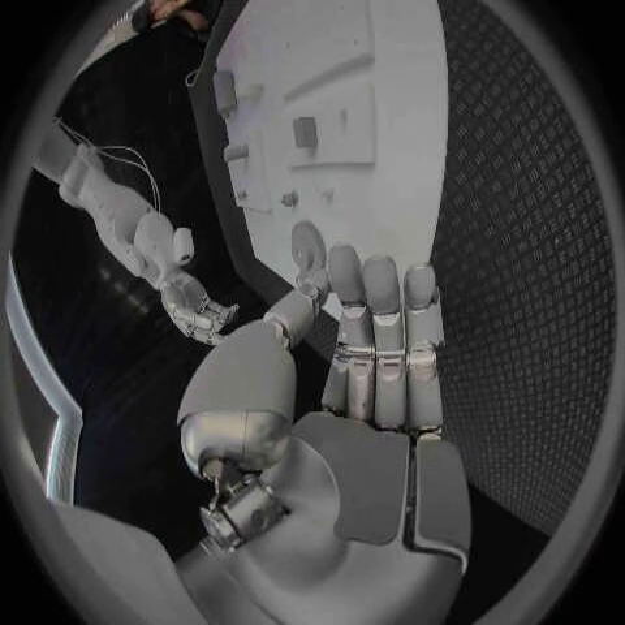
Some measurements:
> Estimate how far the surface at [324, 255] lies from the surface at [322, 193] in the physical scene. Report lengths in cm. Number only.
6.4
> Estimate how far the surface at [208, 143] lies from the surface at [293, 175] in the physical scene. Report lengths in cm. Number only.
43.1
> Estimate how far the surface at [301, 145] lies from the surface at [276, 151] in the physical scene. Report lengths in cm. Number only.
8.5
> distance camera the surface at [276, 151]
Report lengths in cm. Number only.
18.5
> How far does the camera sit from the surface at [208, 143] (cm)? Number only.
37.0
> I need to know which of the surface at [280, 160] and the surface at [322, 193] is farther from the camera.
surface at [280, 160]
